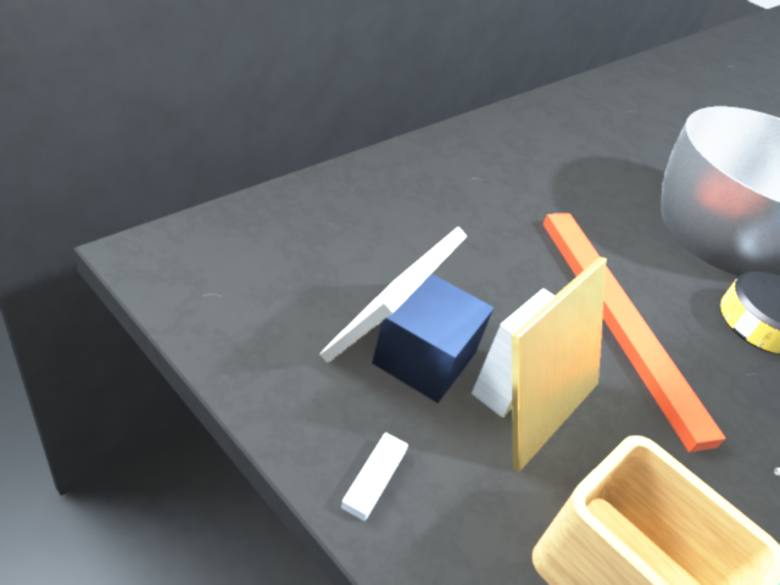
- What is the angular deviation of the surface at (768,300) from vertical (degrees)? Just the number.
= 90
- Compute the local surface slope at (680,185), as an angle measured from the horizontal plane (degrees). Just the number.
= 83
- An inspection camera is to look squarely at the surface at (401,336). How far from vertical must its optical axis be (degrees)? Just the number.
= 90
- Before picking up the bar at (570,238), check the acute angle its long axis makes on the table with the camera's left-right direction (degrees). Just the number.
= 75
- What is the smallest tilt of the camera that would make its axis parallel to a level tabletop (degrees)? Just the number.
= 43
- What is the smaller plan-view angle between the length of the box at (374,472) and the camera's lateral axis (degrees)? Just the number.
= 64
